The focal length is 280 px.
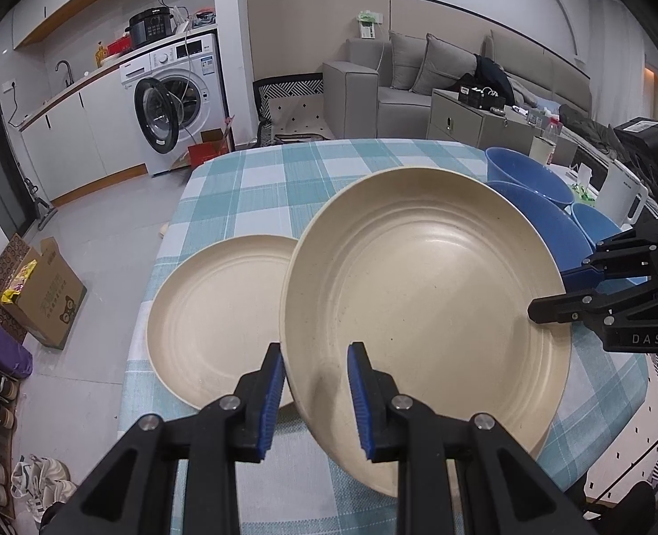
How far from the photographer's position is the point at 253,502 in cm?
13.9

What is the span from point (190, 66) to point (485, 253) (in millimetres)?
1669

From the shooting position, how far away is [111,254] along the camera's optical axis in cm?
99.8

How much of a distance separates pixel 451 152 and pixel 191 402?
65.9cm

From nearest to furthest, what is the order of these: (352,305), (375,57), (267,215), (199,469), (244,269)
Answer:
(199,469) → (352,305) → (244,269) → (267,215) → (375,57)

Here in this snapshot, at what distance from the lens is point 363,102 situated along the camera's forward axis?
1252mm

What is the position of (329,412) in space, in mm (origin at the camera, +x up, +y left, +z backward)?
(-68, -1, -116)

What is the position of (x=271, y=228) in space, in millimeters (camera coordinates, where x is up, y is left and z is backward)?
(51, 75, -351)

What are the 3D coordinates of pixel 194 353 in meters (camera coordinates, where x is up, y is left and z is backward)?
(-0.078, 0.123, -0.221)

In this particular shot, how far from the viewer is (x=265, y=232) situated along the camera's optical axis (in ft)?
1.14

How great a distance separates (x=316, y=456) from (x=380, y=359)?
10.2 cm

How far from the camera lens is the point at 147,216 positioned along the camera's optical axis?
1.19 metres

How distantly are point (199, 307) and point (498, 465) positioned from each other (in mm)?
273

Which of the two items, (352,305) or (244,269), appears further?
(244,269)

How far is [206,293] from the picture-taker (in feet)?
0.87

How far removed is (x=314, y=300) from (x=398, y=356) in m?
0.06

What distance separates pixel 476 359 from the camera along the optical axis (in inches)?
5.62

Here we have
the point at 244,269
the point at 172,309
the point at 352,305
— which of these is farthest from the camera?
the point at 244,269

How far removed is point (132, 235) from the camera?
108.4cm

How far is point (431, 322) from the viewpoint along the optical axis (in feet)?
0.50

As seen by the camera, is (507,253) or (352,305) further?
(507,253)

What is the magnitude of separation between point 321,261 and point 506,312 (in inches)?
5.13

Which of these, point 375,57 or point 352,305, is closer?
point 352,305
